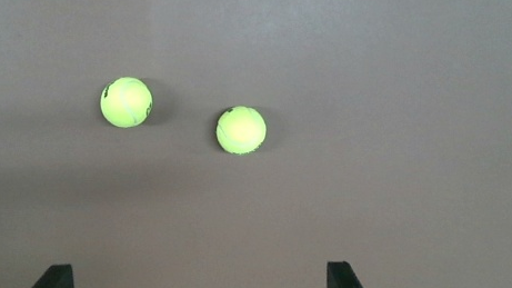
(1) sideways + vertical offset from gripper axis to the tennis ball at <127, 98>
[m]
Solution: Left by 0.116 m, up by 0.035 m
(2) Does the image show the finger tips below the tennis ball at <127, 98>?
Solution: Yes
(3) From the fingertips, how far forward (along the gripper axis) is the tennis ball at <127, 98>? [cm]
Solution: Approx. 39.2 cm
